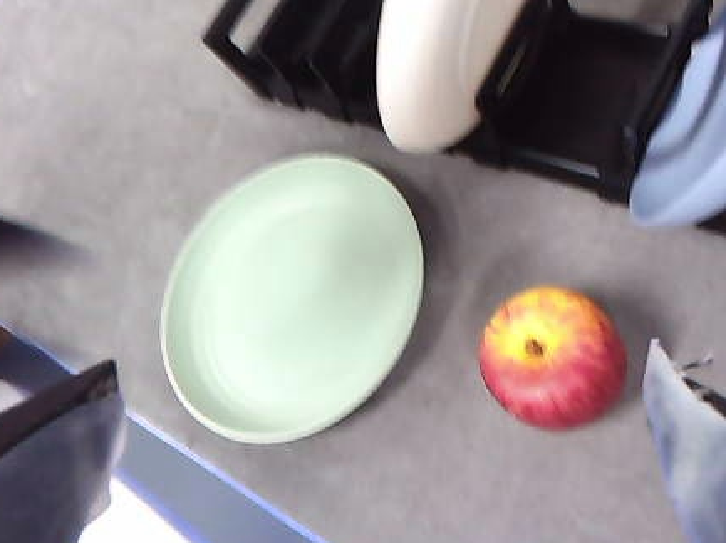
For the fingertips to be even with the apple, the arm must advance 0.209 m.
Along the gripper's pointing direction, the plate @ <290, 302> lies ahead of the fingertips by 0.357 m.
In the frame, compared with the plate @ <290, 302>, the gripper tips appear lower.
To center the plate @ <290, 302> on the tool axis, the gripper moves 0.069 m left and 0.159 m down.
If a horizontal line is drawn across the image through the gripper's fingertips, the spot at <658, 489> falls below it.
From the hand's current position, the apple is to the right.
